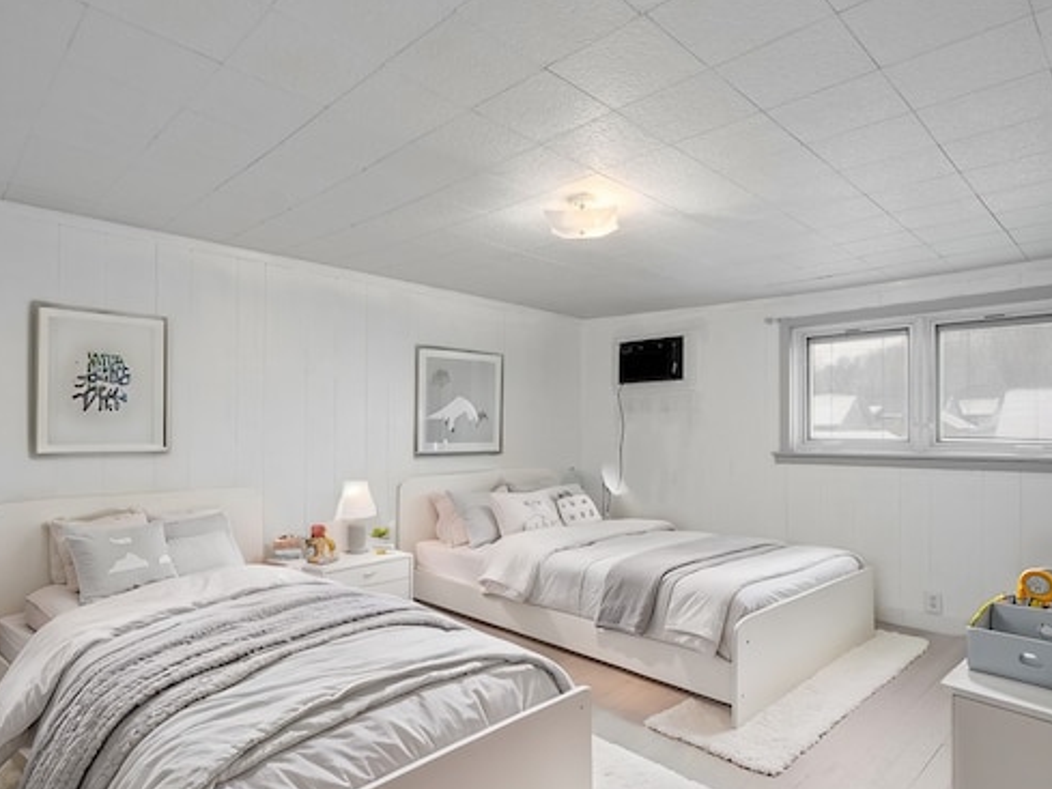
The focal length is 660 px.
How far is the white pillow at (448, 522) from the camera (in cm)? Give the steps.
Edges: (442, 491), (455, 546)
Real size ≈ 40.8 cm
Size in the image = √((455 - 442)² + (546 - 491)²) = 57 px
Depth = focal length · real size / size in the image = 660 · 40.8 / 57 = 472.4 cm
